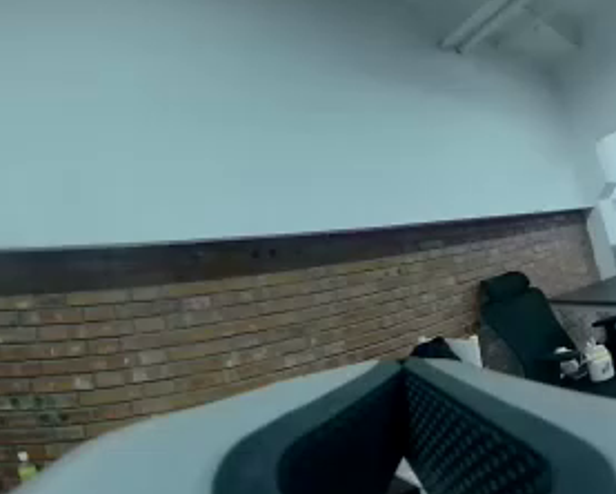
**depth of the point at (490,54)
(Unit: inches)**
~89.4 inches

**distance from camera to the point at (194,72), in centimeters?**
~133.2 centimeters

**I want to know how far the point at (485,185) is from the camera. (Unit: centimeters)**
~190.0 centimeters

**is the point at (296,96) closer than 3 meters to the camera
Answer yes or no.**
yes

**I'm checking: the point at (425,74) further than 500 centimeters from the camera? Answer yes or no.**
no

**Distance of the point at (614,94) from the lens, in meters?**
~2.099 meters

